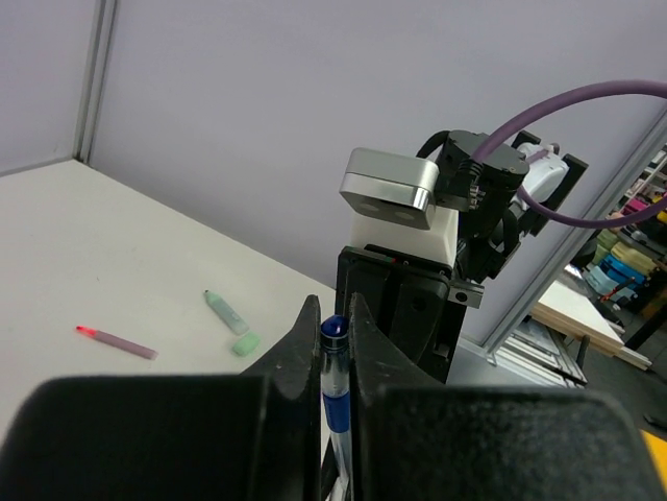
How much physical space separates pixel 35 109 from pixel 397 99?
678 mm

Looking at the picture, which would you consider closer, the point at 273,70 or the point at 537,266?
the point at 273,70

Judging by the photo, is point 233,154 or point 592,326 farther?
point 592,326

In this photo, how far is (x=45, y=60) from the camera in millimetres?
726

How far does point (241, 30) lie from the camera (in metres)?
0.77

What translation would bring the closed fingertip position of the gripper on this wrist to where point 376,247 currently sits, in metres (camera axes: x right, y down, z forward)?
(0.022, -0.021, 0.076)

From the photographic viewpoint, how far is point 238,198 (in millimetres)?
907

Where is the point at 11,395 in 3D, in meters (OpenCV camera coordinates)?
(-0.341, 0.149, 0.421)

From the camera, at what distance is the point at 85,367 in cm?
48.0

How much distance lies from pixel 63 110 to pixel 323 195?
21.78 inches

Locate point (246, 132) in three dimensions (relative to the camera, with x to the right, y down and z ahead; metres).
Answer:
(-0.193, -0.249, 0.845)

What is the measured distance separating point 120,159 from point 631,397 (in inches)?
142.52

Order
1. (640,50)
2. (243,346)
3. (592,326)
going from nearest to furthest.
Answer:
(243,346) < (640,50) < (592,326)

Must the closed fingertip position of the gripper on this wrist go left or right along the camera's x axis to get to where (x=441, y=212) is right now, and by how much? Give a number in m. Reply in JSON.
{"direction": "right", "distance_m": 0.052}

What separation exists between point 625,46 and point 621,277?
4.36 metres

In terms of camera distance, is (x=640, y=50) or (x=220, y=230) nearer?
(x=640, y=50)

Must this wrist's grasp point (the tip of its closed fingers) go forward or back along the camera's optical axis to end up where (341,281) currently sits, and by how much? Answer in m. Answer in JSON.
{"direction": "forward", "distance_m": 0.077}

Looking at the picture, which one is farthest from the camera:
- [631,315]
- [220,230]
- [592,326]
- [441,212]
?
[631,315]

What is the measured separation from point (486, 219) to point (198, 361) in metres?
0.45

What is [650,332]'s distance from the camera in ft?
12.06

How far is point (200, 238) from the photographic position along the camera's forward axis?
822mm

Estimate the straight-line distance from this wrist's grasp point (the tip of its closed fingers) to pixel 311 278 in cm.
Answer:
73.1

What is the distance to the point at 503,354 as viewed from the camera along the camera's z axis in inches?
37.63

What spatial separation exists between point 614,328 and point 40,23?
1777 mm

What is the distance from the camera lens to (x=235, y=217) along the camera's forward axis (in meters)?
0.93

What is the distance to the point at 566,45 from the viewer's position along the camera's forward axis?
691mm

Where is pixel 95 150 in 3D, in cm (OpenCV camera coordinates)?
(-55.5, -23.0, 92.0)
